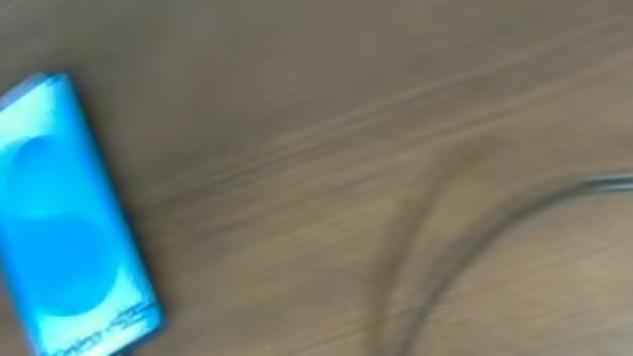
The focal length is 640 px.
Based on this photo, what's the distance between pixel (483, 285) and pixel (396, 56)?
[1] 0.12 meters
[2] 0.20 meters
1
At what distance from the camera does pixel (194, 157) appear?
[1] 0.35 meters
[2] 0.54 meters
1
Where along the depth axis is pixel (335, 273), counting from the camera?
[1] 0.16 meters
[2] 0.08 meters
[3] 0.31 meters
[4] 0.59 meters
3
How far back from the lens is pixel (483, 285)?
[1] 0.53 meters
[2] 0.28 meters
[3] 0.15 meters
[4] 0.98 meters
2
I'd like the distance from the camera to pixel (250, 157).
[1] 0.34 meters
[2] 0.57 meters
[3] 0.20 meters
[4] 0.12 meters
1
